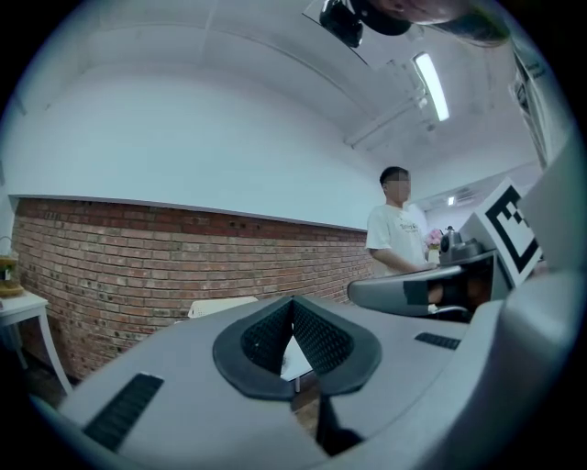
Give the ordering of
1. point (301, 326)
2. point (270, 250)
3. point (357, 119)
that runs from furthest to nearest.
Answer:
1. point (357, 119)
2. point (270, 250)
3. point (301, 326)

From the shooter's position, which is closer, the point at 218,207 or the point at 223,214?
the point at 218,207

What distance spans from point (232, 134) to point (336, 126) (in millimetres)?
1631

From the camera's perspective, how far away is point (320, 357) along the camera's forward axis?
0.069 metres

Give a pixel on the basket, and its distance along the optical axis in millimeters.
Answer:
(219, 306), 685 millimeters

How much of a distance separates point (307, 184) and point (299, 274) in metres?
0.754

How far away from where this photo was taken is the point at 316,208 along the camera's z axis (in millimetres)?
1152

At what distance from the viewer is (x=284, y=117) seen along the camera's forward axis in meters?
1.163

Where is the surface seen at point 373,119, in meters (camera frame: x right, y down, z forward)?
(1.263, -1.730, 1.583)

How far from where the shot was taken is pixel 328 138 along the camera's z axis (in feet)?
4.933

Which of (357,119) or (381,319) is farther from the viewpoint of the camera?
(357,119)

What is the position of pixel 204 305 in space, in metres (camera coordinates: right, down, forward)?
(-0.480, 0.406, 0.642)

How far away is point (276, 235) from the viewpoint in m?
1.063

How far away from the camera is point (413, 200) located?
234.1 centimetres

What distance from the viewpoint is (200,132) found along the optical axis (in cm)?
71.4

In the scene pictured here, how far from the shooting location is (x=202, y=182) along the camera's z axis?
0.701 metres

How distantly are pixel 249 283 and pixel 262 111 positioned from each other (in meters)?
1.477

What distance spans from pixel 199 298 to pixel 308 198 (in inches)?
41.88
